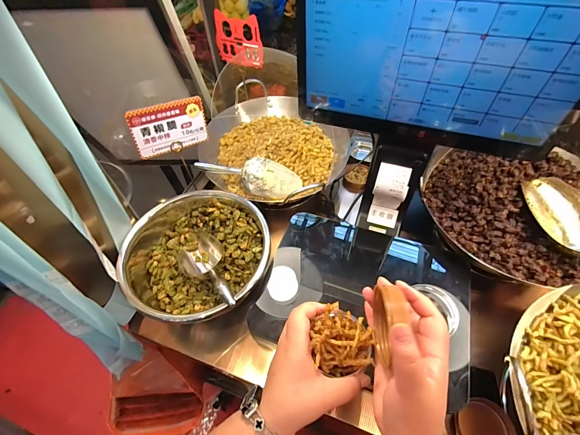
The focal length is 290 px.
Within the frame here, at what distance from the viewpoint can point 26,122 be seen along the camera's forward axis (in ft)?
1.149

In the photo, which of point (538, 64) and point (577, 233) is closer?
point (538, 64)

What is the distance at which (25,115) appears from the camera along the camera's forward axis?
1.140 feet

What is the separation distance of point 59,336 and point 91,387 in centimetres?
31.5

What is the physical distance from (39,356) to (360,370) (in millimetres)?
1755

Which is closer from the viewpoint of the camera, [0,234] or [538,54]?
[538,54]

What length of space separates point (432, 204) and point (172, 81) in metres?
0.781

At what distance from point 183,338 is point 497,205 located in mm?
739

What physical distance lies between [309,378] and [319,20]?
0.416m

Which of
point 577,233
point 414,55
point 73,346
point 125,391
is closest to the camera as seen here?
point 414,55

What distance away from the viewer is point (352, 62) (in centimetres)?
38.8

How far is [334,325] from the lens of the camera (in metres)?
0.346

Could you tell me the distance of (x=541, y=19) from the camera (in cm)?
28.5

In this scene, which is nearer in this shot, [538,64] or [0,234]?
[538,64]

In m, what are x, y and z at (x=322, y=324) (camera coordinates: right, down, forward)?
(0.040, 0.131, 0.353)

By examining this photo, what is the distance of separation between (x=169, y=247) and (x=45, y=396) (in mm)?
1322

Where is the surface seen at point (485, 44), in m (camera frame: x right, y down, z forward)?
(0.216, -0.191, 0.319)

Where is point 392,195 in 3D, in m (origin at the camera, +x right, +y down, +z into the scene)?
(0.191, -0.041, 0.538)

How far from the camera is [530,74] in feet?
1.073

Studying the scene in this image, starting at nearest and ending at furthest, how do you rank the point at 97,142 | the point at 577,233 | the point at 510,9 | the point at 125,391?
the point at 510,9 → the point at 577,233 → the point at 125,391 → the point at 97,142

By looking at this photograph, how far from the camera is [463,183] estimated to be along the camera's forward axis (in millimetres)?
593

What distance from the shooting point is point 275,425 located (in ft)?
0.957

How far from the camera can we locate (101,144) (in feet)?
3.009
